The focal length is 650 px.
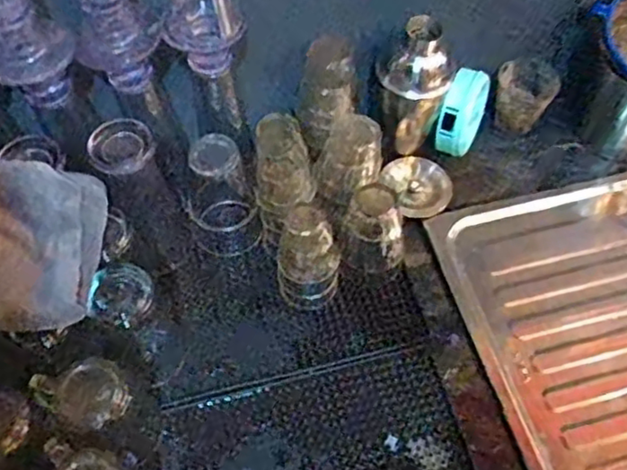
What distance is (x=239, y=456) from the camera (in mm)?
624

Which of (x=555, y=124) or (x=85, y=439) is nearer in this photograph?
(x=85, y=439)

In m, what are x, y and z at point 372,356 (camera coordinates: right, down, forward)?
(0.061, 0.127, 0.680)

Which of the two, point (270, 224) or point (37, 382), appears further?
point (270, 224)

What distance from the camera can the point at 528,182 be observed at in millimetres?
842

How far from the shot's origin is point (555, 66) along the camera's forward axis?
2.615ft

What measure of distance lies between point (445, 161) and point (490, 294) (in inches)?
8.32

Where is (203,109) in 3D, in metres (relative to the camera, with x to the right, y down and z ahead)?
(-0.116, -0.133, 0.691)

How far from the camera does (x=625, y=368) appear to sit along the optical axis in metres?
0.675

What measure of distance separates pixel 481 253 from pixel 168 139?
372 mm

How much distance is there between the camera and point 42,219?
555 millimetres

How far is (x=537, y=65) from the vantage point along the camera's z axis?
80.0 cm

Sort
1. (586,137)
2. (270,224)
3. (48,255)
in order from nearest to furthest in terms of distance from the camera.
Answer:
(48,255) < (270,224) < (586,137)

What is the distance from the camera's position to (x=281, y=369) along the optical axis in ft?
2.216

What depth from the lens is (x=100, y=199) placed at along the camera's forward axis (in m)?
0.588

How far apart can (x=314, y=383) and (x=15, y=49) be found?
42.0 centimetres

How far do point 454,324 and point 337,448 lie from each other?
7.16 inches

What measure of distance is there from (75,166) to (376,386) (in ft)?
1.183

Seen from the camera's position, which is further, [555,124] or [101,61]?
[555,124]

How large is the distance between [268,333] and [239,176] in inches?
6.68

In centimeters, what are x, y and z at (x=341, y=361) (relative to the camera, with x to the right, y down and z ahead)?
(2.9, 13.1, 67.8)

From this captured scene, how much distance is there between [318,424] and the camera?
0.643 metres

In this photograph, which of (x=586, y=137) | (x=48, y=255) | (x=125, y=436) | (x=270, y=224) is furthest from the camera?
(x=586, y=137)
